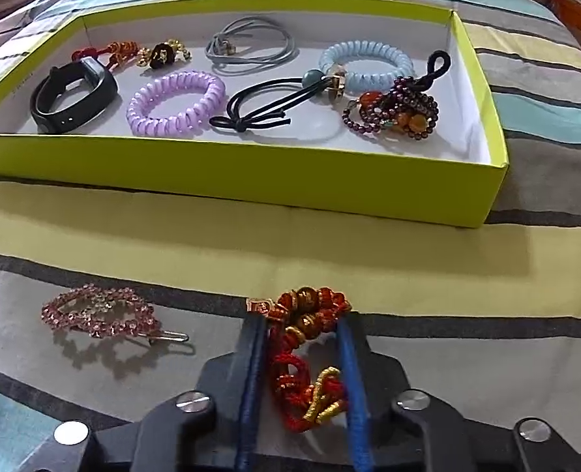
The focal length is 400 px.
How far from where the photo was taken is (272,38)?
24.2 centimetres

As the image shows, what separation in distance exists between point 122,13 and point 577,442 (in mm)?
356

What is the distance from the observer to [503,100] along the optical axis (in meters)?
0.20

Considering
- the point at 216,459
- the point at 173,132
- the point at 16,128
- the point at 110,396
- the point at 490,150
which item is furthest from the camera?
the point at 16,128

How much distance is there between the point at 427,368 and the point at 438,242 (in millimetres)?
50

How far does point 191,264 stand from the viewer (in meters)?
0.15

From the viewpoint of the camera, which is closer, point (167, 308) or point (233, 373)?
point (233, 373)

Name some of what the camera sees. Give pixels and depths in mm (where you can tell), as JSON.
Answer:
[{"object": "red-and-gold knotted bracelet", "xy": [298, 366]}, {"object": "black band", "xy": [73, 96]}, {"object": "pink rhinestone hair clip", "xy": [103, 315], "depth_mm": 131}, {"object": "lime-green tray", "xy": [235, 172], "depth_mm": 147}, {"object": "purple coil tie", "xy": [175, 103]}]

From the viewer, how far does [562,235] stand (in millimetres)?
142

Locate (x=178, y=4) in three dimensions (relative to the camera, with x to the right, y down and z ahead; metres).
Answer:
(-0.079, -0.161, 0.239)

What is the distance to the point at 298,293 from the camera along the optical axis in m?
0.13

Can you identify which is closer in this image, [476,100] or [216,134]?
[476,100]

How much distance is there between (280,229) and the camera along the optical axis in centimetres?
15.3

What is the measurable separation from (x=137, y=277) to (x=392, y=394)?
0.10 meters

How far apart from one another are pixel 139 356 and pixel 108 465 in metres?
0.06

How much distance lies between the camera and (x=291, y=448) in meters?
0.10

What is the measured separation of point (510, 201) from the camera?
0.504 ft

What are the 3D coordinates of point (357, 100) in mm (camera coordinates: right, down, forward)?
(33, -66, 186)
